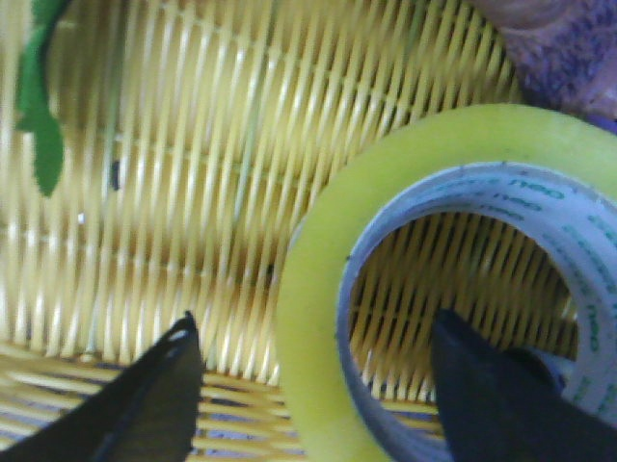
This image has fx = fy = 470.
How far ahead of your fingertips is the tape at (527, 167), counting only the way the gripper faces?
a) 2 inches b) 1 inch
b
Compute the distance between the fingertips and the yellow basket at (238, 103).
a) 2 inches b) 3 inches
b
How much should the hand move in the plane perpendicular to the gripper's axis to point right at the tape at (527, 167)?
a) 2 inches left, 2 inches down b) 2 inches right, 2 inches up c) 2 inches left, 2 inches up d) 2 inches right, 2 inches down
b
